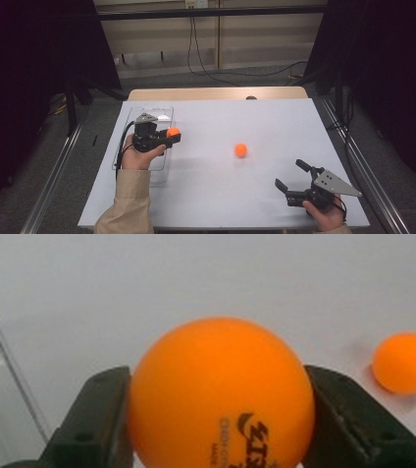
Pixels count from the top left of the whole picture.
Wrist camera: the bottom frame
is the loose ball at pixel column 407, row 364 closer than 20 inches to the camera yes
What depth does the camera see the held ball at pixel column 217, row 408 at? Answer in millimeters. ~70 millimeters
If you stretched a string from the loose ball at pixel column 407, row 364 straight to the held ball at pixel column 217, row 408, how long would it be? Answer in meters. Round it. ~0.24 meters
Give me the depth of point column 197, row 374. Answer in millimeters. ~73 millimeters
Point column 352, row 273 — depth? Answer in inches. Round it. ~15 inches
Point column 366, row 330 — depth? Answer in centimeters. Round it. ~34 centimeters
